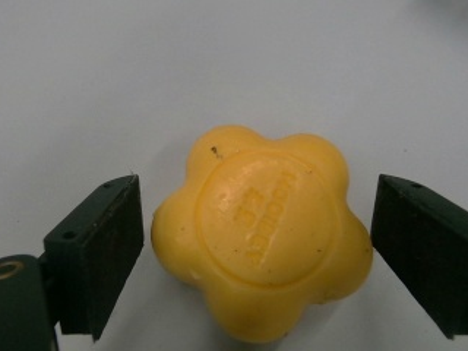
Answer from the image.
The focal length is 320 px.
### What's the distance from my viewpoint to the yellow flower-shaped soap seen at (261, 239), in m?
0.087 meters

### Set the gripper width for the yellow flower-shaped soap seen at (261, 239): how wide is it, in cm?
6.0 centimeters

